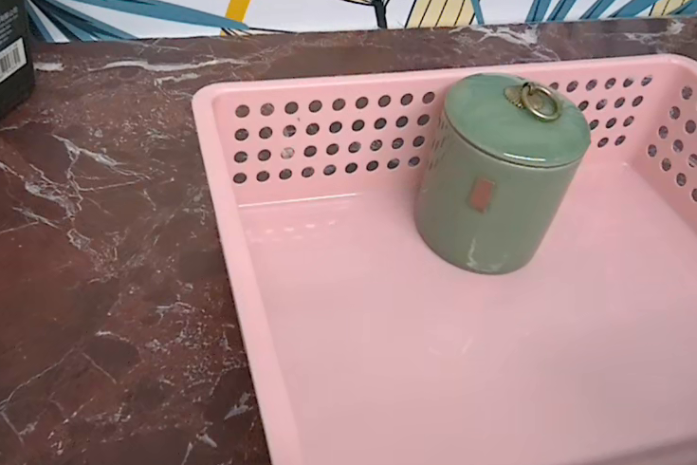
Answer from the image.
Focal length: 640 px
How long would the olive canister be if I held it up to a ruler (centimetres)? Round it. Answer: 11 cm
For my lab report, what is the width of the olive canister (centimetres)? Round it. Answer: 7 cm
